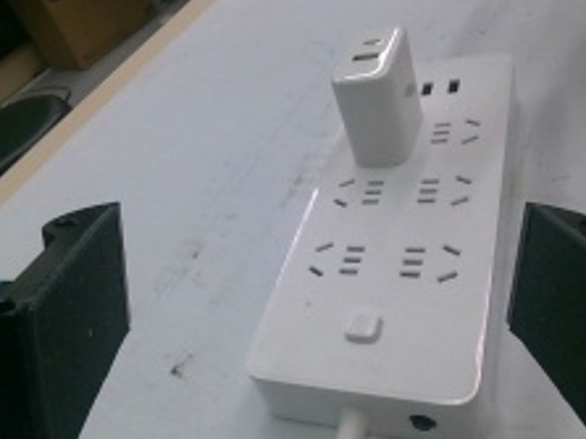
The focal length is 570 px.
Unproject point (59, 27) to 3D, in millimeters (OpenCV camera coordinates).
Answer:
(-972, -796, 2337)

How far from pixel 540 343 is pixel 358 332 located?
0.111 m

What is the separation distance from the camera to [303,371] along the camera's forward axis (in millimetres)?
207

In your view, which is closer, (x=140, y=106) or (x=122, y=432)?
(x=122, y=432)

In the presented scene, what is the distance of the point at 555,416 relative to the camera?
0.657ft

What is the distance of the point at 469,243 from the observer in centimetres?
22.9

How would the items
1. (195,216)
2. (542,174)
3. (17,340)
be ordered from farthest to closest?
(195,216) → (542,174) → (17,340)

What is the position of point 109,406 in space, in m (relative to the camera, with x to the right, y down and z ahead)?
(-0.086, 0.087, 0.260)

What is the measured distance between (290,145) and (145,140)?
0.129 m

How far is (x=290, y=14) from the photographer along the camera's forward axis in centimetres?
52.5

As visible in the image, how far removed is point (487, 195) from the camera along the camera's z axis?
0.804 ft

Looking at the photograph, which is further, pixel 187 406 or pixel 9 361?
pixel 187 406

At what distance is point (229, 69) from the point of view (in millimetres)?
480

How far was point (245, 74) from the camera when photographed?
46.2 centimetres

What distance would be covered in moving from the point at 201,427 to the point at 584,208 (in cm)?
19.5

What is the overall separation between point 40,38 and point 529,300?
2.730m

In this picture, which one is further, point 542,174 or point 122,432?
point 542,174

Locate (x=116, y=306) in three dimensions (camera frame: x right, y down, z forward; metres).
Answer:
(-0.032, 0.016, 0.102)

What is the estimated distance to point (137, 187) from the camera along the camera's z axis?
0.390 m

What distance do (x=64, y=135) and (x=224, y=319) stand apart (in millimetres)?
312

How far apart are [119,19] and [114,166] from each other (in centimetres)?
238.1

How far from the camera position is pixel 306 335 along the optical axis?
8.62 inches

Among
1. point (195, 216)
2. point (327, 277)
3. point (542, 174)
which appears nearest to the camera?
point (327, 277)
